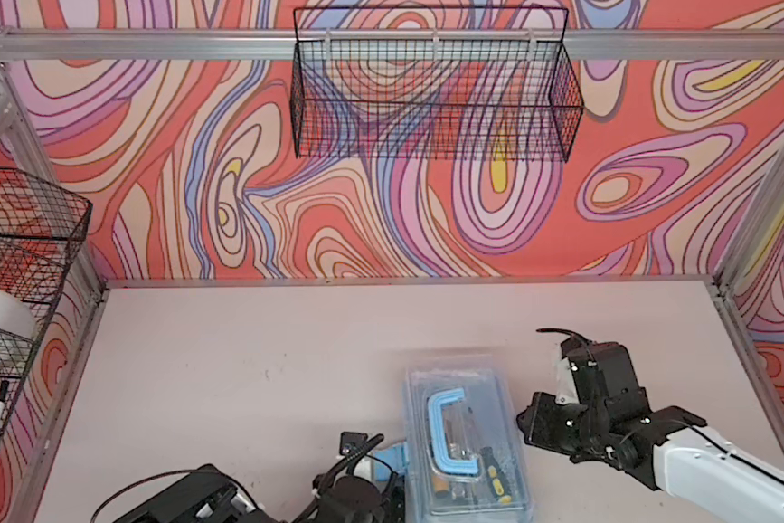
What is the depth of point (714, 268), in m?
1.28
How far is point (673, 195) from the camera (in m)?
1.16
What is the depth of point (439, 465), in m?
0.86
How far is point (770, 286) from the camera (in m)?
1.16
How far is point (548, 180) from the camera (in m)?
1.13
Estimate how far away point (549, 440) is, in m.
0.81
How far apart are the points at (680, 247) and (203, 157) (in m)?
0.88
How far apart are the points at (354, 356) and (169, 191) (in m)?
0.42
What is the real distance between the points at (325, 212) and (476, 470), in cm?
55.4
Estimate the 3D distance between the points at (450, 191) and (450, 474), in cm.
51.6
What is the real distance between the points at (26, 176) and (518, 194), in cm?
75.4
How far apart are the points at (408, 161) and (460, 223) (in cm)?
15.6
